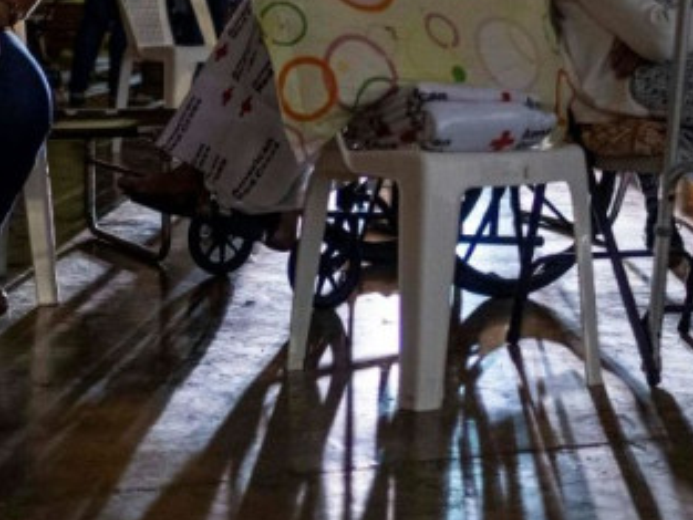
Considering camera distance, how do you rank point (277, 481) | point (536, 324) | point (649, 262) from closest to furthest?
point (277, 481) < point (536, 324) < point (649, 262)

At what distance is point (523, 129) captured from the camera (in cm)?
341

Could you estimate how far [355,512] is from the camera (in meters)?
2.72

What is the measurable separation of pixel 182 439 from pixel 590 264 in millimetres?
895

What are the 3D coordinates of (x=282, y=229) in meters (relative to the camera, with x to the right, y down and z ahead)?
(-0.17, -0.08, 4.75)

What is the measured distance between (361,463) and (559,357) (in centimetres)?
97

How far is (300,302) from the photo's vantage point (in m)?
3.69

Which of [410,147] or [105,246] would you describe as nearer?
[410,147]

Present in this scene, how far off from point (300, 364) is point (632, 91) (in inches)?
34.3

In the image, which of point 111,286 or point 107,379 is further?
point 111,286

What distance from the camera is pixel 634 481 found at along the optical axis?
9.60ft

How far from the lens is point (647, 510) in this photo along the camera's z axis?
277cm

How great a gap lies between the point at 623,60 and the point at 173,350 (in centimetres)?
112

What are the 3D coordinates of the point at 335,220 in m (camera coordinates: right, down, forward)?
(-0.03, -0.09, 4.29)

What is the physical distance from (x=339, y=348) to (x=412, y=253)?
65 centimetres

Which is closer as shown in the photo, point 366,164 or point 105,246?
point 366,164

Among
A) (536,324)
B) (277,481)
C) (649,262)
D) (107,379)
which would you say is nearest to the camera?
(277,481)

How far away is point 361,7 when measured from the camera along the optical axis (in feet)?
11.2

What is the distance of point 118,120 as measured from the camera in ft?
15.3

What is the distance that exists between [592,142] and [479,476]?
98 centimetres

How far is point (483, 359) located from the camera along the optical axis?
12.5ft

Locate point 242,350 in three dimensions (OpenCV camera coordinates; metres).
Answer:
(-0.22, 0.19, 3.85)

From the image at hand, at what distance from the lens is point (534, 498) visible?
2819 millimetres
